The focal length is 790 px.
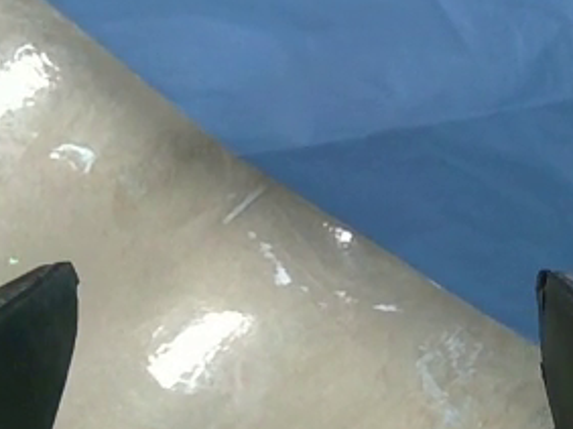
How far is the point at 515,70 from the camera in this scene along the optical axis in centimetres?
29.2

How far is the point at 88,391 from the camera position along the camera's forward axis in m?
0.298

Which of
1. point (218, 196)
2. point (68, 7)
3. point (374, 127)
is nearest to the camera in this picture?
point (68, 7)

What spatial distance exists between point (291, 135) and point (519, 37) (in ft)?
0.325

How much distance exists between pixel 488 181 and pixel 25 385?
0.190 m

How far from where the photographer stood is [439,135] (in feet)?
0.916

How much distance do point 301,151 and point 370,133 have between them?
0.084 ft

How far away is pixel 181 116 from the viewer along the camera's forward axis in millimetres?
291

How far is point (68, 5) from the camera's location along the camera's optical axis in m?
0.252

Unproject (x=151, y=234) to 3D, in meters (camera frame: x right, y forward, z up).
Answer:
(-0.049, 0.295, -0.007)

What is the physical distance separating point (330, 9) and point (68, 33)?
0.304 feet

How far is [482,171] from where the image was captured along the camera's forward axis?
27.8cm

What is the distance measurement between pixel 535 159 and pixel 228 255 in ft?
0.391

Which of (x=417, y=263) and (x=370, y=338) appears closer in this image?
(x=417, y=263)

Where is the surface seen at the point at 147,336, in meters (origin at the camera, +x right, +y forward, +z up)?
(-0.050, 0.299, -0.044)

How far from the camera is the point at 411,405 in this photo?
32.2 centimetres

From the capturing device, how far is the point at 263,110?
0.266 metres

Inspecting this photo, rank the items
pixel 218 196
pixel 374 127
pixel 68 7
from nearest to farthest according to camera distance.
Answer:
pixel 68 7
pixel 374 127
pixel 218 196

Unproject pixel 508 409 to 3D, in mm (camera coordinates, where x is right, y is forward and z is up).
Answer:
(93, 330, -81)

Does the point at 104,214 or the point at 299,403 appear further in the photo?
the point at 299,403

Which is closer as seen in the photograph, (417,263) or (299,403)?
(417,263)

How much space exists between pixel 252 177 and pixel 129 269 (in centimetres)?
5.6

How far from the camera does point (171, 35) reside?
0.846ft
